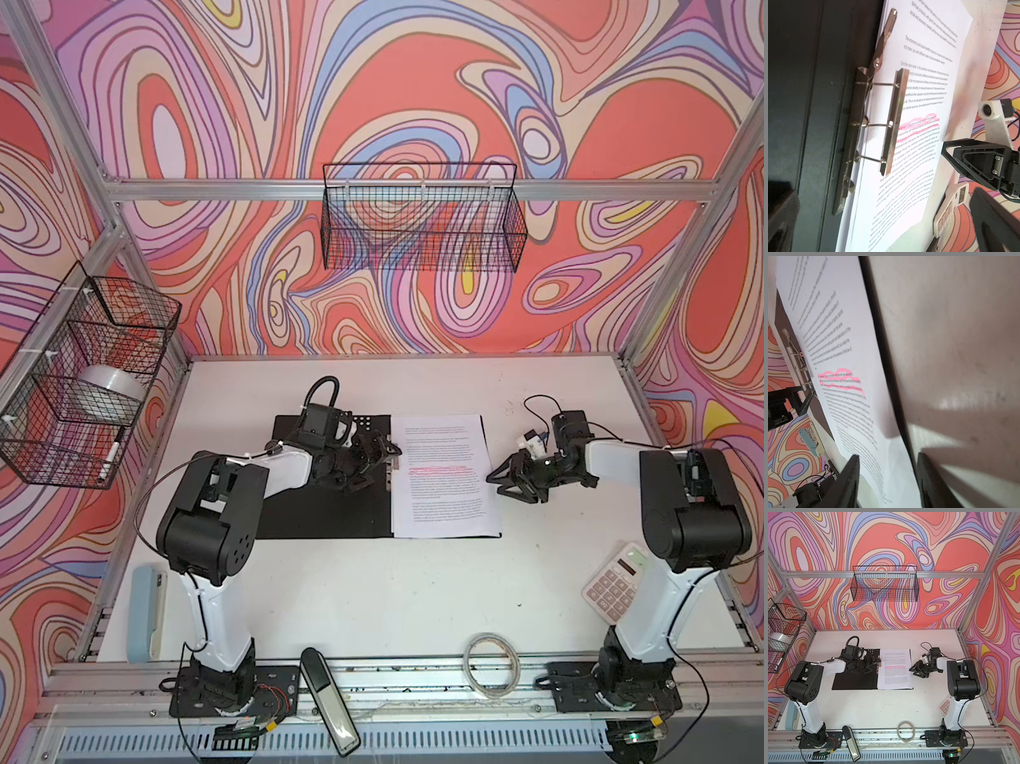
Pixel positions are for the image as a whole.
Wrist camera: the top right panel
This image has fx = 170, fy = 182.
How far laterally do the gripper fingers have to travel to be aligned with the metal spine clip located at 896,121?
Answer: 1.2 cm to the right
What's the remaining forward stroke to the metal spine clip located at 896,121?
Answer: about 3.5 cm
